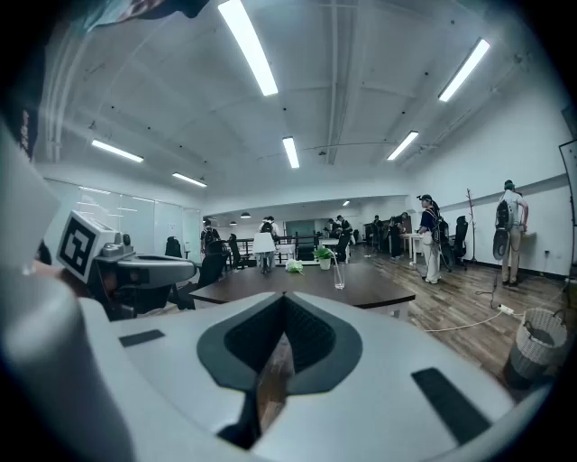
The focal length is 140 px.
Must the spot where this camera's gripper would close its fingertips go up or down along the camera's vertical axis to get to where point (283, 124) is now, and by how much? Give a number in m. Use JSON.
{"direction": "up", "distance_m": 2.511}

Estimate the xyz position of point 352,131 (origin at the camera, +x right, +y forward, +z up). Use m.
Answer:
(1.597, 2.795, 2.422)

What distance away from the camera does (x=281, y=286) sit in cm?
83.3

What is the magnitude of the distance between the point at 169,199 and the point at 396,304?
5845mm

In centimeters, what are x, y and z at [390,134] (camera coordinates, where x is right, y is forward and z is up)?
(266.0, 264.5, 244.1)

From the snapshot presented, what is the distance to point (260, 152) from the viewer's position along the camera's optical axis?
12.416 feet

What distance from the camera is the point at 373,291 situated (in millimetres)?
601

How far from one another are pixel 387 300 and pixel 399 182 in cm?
508.3

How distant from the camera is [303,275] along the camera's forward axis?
1037 mm

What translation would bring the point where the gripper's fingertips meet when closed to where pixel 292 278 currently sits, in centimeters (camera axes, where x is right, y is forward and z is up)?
(3.4, 88.3, -32.4)

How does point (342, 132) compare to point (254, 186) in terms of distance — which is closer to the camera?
point (342, 132)

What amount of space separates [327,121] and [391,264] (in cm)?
401.5

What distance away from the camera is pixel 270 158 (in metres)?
4.14

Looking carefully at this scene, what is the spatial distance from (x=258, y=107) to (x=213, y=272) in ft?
10.26

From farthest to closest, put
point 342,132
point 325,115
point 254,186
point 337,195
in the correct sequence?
point 254,186, point 337,195, point 342,132, point 325,115

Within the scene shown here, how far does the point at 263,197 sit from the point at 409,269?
4843 mm

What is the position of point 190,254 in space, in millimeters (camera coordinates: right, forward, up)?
(-3727, 4473, -1010)

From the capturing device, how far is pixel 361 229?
5237mm

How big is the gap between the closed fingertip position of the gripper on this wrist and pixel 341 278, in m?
0.73

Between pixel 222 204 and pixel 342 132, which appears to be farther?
pixel 222 204

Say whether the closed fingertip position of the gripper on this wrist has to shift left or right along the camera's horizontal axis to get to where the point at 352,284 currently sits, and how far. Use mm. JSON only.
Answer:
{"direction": "right", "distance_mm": 392}

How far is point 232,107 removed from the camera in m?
2.16

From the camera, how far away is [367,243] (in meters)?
5.20

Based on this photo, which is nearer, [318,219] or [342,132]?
[342,132]

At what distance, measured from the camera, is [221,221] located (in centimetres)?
567.0

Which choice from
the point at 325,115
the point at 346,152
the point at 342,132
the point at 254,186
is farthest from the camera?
the point at 254,186

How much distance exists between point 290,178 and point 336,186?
5.217 ft
